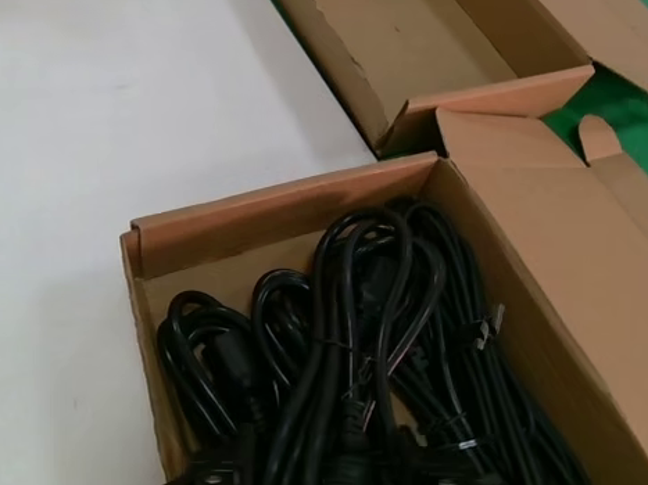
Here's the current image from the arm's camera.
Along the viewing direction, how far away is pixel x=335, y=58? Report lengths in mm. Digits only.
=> 386
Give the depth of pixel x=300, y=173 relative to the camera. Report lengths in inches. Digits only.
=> 14.0
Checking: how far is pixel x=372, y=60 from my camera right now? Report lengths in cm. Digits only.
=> 44.0
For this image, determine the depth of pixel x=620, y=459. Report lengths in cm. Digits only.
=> 25.9
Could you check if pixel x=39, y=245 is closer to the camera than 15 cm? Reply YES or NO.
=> NO
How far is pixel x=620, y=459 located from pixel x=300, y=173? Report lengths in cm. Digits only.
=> 23.4
